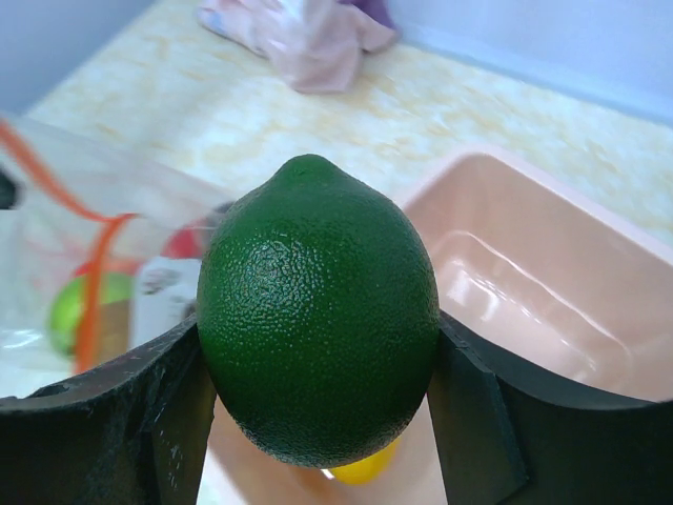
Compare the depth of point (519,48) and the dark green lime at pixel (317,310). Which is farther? Point (519,48).
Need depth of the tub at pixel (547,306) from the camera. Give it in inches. The depth is 14.7 in.
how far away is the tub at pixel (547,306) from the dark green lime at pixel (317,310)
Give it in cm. It's about 34.4 cm.
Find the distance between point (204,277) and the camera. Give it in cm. It's about 10.7 cm away.
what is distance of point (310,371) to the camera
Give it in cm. 9.2 cm or so.
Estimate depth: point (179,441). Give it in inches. Looks like 3.9 in.
